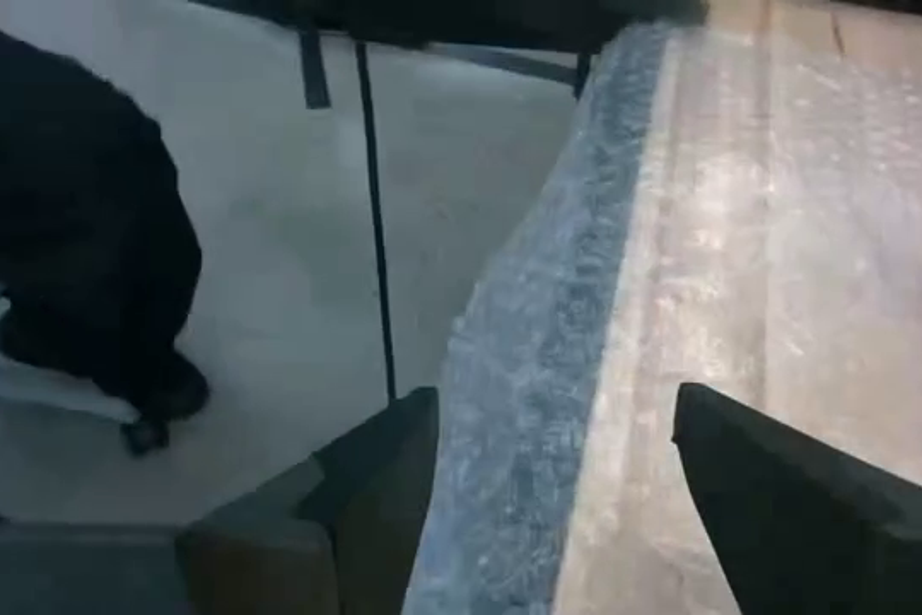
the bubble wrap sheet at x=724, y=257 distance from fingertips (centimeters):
13
